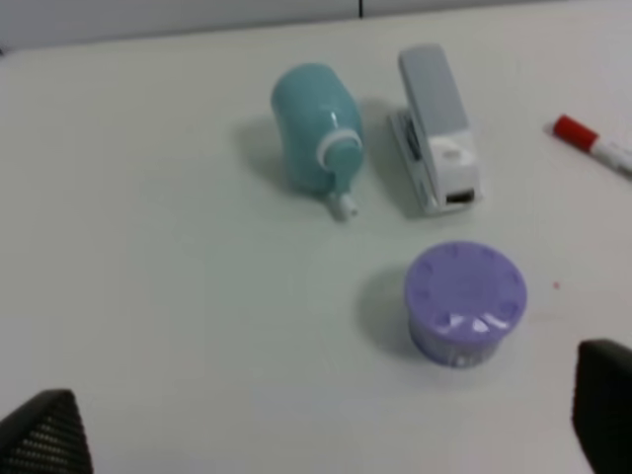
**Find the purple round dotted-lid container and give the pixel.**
(x=465, y=300)

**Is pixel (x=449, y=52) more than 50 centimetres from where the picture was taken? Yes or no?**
Yes.

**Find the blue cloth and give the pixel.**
Not in this picture.

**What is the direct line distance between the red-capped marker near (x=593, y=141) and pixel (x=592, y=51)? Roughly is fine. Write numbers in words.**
Sixteen centimetres.

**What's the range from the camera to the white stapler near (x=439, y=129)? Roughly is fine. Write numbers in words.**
Forty-five centimetres.

